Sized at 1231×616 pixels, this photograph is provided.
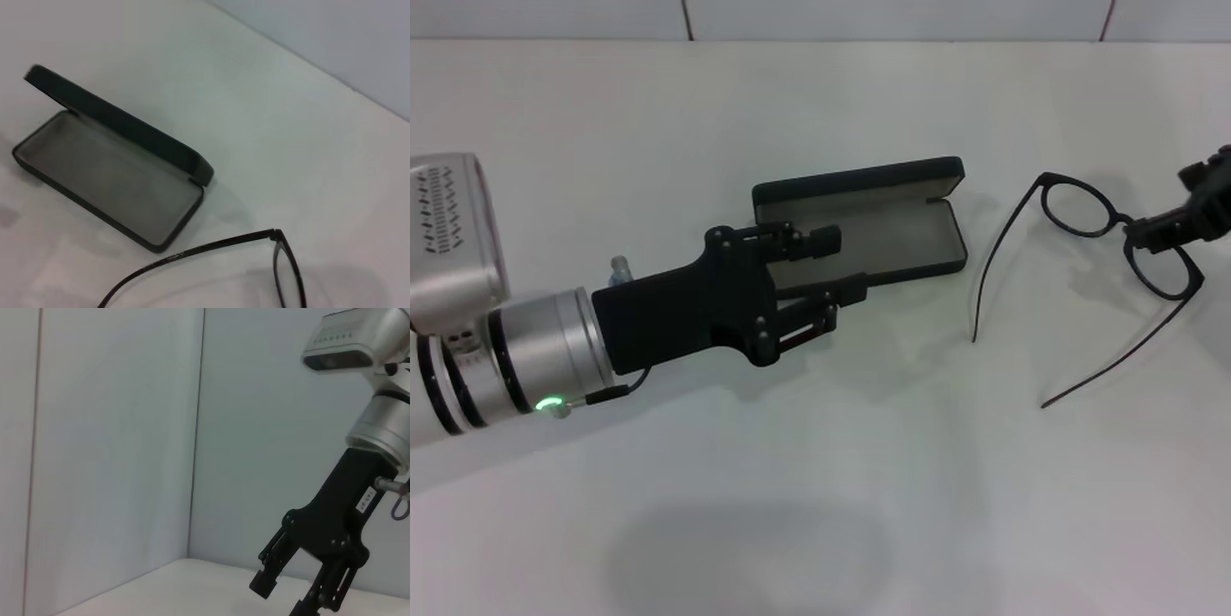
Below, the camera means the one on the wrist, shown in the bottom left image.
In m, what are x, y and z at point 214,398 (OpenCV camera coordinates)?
(0.016, -0.109, 0.860)

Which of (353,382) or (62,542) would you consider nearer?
(62,542)

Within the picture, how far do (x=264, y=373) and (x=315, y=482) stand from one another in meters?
0.193

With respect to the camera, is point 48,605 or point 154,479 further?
point 154,479

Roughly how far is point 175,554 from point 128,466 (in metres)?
0.231

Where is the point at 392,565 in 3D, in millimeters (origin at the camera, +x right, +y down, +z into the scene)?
(277, 153, 758)

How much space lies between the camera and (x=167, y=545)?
0.821m

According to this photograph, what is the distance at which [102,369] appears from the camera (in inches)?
24.01

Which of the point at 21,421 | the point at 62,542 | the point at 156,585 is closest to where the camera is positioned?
the point at 21,421

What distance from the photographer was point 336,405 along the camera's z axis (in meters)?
0.778

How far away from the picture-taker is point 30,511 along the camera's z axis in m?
0.525

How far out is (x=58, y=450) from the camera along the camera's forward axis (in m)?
0.552

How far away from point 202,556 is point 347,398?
36.1cm

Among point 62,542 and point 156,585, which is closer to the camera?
point 62,542

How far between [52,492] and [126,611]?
7.03 inches

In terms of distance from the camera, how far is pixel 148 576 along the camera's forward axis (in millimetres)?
766

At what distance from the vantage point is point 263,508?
2.738ft

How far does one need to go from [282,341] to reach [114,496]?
14.58 inches

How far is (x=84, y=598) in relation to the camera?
639mm

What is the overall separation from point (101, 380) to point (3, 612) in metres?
0.276

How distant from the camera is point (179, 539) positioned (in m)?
0.860

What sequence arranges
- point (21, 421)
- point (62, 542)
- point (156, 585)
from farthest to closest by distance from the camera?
point (156, 585)
point (62, 542)
point (21, 421)

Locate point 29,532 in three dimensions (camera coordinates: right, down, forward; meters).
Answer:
(-0.180, 0.072, 0.529)
